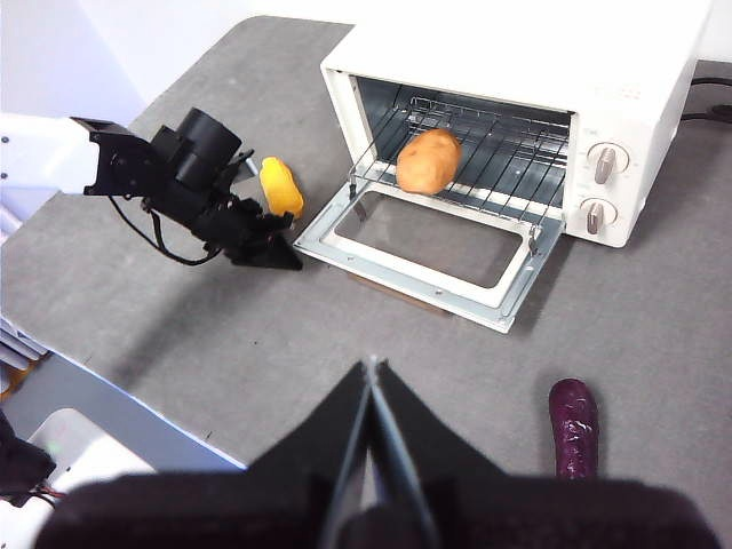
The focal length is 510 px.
The breadth of the potato is about 7.5 cm.
Out of the cream-white oven and the long dark purple vegetable at pixel [574, 440], closest to the camera is the long dark purple vegetable.
The cream-white oven at pixel [539, 46] lies at a distance from the potato at pixel [429, 159] of about 15.8 cm.
The 3D distance between the yellow-orange ridged vegetable at pixel [280, 188] and the long dark purple vegetable at pixel [574, 440] comes to 49.4 cm.
